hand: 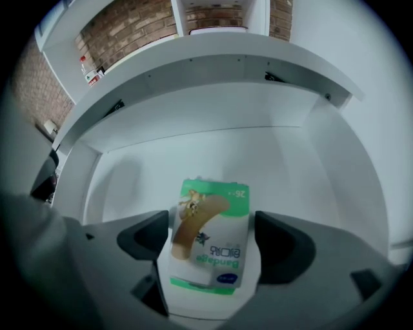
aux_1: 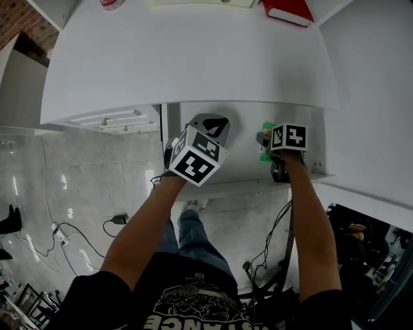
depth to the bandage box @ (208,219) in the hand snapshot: 8.2 centimeters
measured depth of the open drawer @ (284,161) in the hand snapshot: 12.3 centimeters
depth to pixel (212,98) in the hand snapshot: 11.6 centimeters
